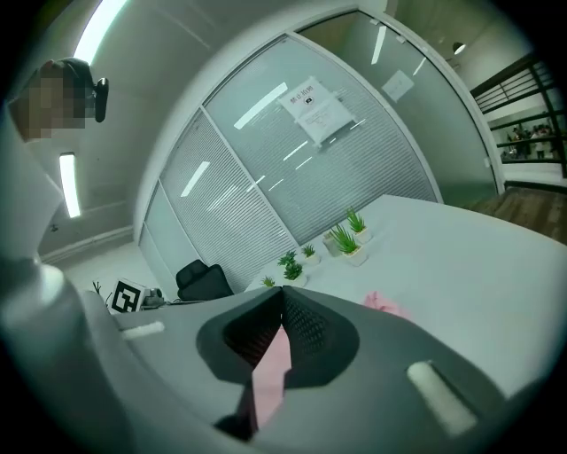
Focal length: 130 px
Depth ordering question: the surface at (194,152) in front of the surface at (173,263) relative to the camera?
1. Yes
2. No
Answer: 1. Yes
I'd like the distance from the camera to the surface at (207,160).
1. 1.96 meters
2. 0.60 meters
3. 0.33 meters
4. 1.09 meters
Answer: 4. 1.09 meters
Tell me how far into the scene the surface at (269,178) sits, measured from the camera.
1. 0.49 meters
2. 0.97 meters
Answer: 2. 0.97 meters
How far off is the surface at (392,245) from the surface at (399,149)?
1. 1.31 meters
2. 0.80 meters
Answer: 2. 0.80 meters
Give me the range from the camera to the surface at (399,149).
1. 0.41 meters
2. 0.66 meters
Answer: 2. 0.66 meters
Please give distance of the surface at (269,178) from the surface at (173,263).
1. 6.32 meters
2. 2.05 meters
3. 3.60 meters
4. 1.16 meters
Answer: 2. 2.05 meters
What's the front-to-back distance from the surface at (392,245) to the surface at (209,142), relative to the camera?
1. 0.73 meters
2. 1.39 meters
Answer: 1. 0.73 meters
